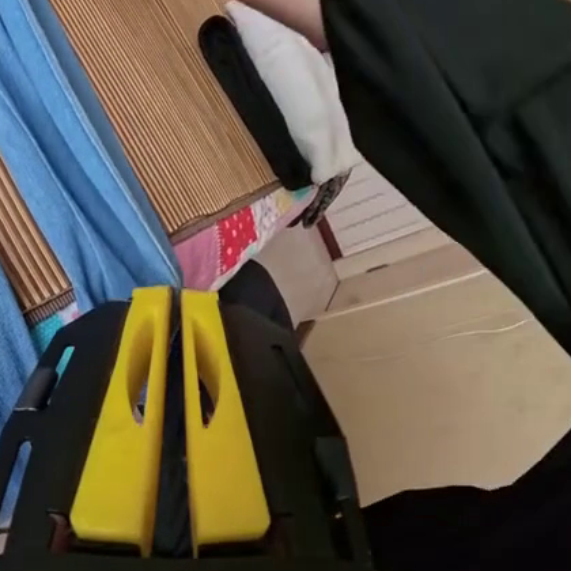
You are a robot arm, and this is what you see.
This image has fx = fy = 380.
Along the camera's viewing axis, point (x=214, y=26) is 21.7 inches out.
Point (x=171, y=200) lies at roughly 13.8 inches from the camera.
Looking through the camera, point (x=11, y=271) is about 7.2 inches away.
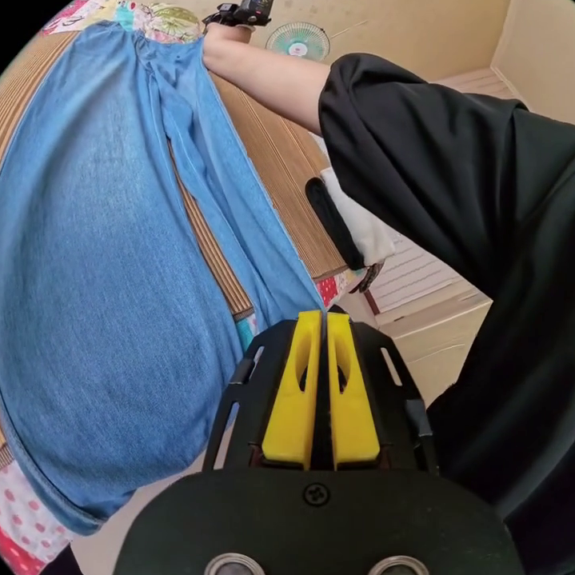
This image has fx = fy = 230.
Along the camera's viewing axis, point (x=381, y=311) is 105.6 inches out.
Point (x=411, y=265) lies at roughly 90.1 inches from the camera.
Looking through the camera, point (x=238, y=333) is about 10.1 inches away.
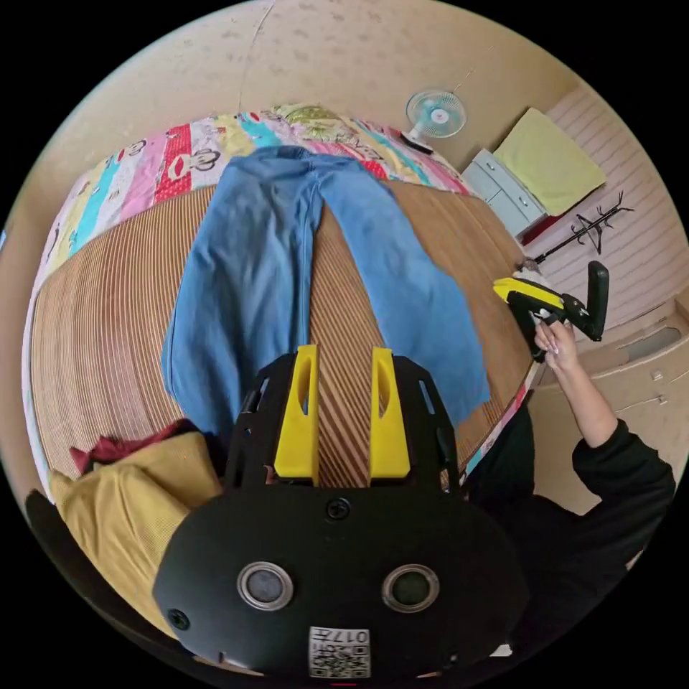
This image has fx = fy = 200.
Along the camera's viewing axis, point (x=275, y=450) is 2.6 inches out.
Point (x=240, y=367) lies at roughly 9.7 inches from the camera.
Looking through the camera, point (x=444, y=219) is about 22.1 inches away.
